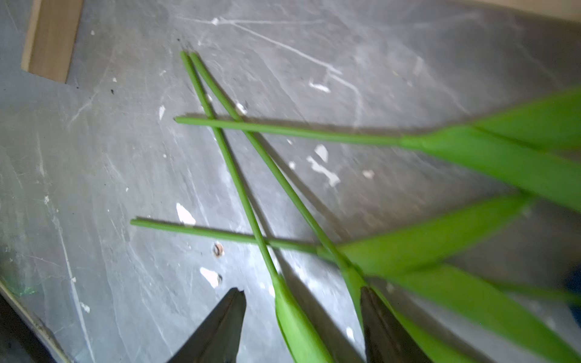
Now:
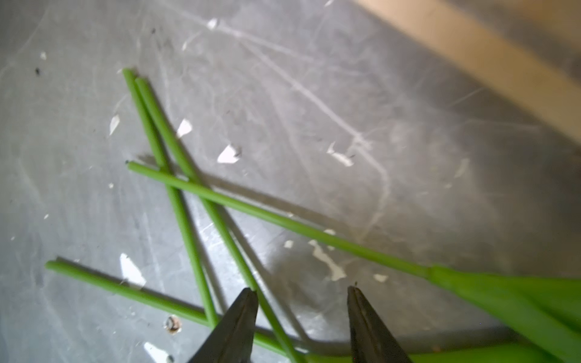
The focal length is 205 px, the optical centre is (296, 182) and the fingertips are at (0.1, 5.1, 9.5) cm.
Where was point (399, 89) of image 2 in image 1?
[356, 21]
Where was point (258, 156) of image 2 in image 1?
[260, 105]
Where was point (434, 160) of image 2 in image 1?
[393, 66]
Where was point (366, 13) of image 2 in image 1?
out of view
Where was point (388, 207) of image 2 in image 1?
[363, 115]
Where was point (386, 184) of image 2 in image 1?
[358, 97]
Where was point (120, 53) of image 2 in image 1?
[160, 62]
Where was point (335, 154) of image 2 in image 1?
[315, 85]
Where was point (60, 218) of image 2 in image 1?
[135, 188]
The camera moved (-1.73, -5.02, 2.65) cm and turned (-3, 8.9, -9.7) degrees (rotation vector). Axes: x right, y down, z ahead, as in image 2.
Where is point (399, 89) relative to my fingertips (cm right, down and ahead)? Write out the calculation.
Match in image 1: (356, 21)
Lens distortion: small, but non-square pixels can throw off triangulation
Depth by eye ≈ 9.8 cm
Right of the camera ≈ 4.9 cm
Down from the camera ≈ -4.1 cm
Offset = (right, down, depth) - fingertips = (4.9, -4.1, 9.8) - (0.1, 5.1, 9.5) = (4.8, -9.2, 0.3) cm
Between the fingers? no
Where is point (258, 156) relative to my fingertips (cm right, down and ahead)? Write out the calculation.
Match in image 1: (260, 105)
Lens distortion: small
Without the rotation = (260, 105) rotated by (3, -8.9, 9.7) degrees = (240, 81)
Parallax in y = 81 - 156 = -75 px
Pixels from centre = 81 - 182 = -101 px
Depth = (focal length · move down - pixels from centre · move ahead) / parallax = (205 · (-5.02) - (-101) · 2.65) / (-75) = (-1029.1 - (-267.65)) / (-75) = -761.45 / (-75) = 10.2 cm
Right of the camera = (x - centre x) · depth / focal length = (258 - 296) · 10.2 / 205 = -1.9 cm
Down from the camera = (y - centre y) · depth / focal length = (156 - 182) · 10.2 / 205 = -1.3 cm
Offset = (right, down, depth) - fingertips = (-1.9, -1.3, 10.2) - (0.1, 5.1, 9.5) = (-2.0, -6.4, 0.7) cm
Between the fingers? no
